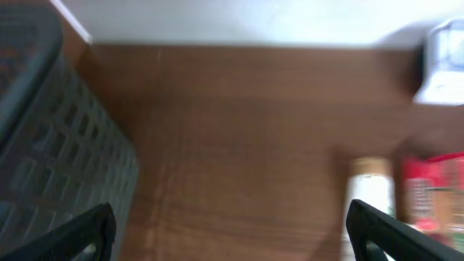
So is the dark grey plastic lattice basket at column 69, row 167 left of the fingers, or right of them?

left

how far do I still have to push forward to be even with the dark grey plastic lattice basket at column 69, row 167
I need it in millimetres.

about 137 mm

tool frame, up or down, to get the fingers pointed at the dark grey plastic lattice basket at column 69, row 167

down

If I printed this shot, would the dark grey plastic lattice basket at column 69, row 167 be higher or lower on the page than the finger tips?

higher

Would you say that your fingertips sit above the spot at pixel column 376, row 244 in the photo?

yes

